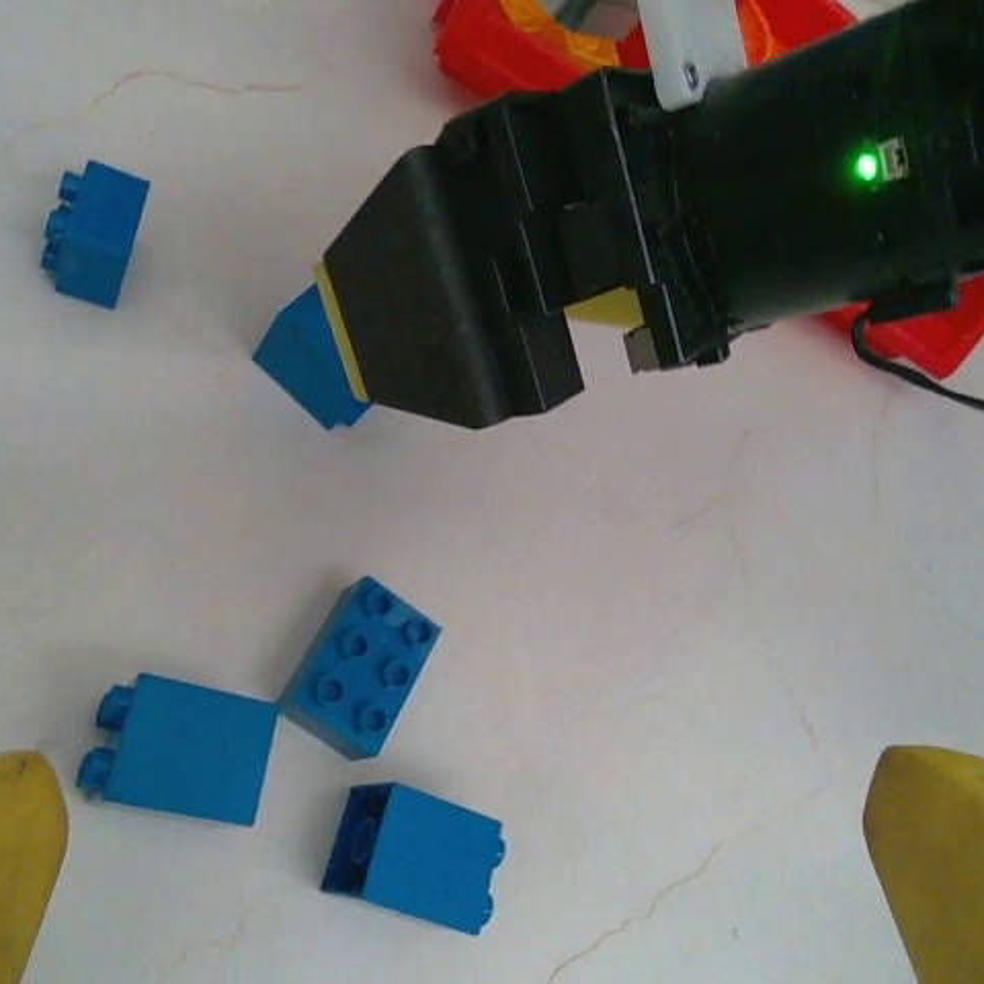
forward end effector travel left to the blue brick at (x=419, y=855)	8.9 cm
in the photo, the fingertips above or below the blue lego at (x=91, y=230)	below
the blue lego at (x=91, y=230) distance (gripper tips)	21.5 cm
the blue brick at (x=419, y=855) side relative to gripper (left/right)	left
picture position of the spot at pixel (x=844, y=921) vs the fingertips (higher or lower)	lower
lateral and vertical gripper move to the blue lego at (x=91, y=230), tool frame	left: 11.1 cm; up: 3.8 cm
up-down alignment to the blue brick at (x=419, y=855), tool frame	down: 11.8 cm
